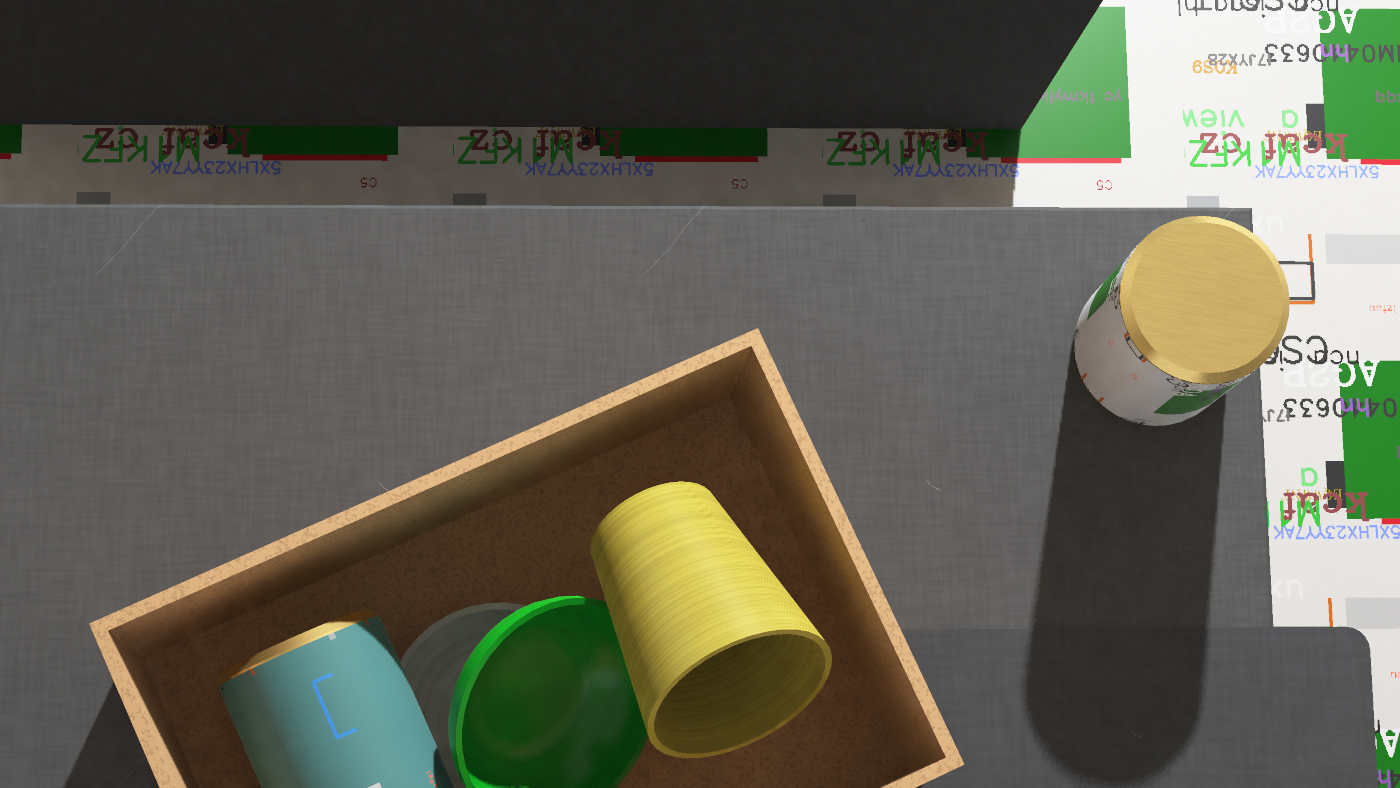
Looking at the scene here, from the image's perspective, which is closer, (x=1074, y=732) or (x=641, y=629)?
(x=641, y=629)

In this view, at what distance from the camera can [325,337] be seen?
4.339 feet

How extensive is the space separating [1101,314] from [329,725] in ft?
1.254

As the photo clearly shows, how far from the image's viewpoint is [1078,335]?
4.369 ft

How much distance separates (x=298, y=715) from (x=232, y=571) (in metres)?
0.066

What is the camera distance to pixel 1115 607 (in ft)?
4.343

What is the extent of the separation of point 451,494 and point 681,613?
0.128 m

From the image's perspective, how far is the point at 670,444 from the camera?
1320 mm

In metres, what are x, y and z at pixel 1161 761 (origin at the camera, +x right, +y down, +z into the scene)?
(0.209, 0.166, 1.311)

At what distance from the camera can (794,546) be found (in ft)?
4.316

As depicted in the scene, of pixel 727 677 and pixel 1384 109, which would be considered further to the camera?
pixel 1384 109

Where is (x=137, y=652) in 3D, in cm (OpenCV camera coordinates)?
(-24.5, 11.3, 126.2)

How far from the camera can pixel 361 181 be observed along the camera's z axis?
1989mm

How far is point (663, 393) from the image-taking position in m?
1.228

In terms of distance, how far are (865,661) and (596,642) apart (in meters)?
0.120

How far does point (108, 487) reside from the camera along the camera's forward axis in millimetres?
1303

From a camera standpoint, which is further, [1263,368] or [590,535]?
[1263,368]
